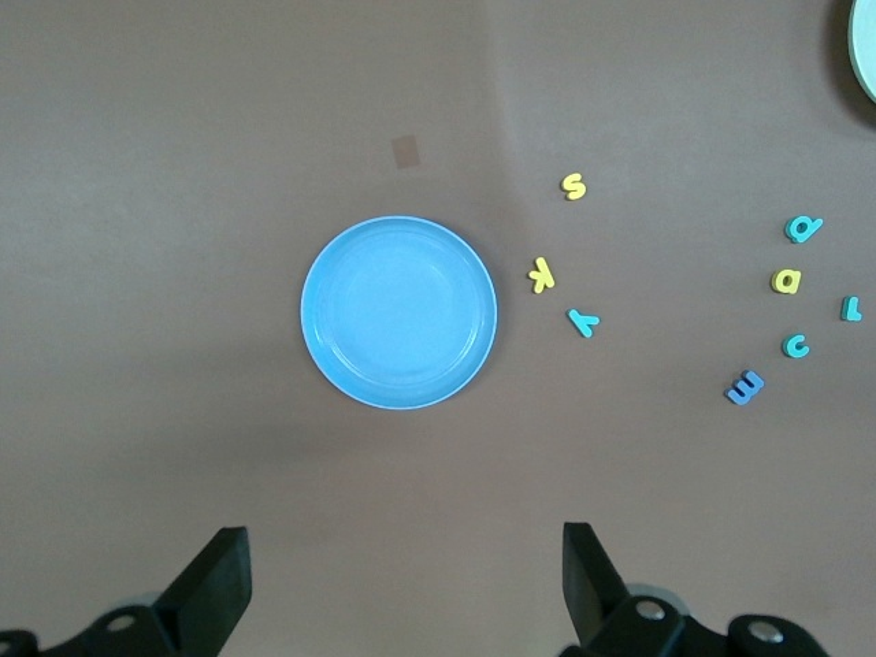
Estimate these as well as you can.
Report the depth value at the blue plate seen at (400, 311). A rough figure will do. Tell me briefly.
The blue plate sits 554 mm from the camera.
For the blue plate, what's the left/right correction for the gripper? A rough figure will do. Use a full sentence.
Centering the tool tip on the blue plate calls for a sideways translation of 34 mm to the left.
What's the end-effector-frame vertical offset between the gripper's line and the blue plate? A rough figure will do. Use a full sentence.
In the eye-in-hand camera, the up/down gap between the gripper's aim and the blue plate is 52 mm up.
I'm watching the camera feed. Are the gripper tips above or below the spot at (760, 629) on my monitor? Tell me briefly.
In the image, the gripper tips are above the spot at (760, 629).
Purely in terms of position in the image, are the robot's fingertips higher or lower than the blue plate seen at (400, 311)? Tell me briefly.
The robot's fingertips are lower in the image.
